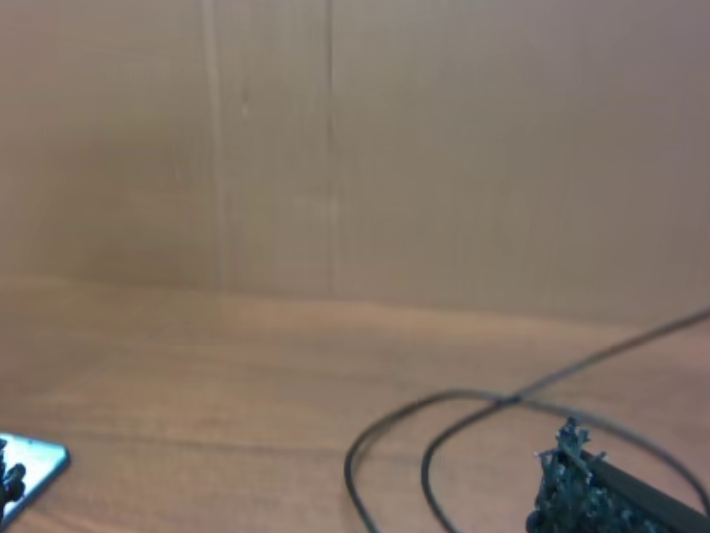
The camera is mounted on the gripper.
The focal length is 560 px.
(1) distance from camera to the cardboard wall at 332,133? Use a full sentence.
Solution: Measured from the camera, the cardboard wall at 332,133 is 24.3 inches away.
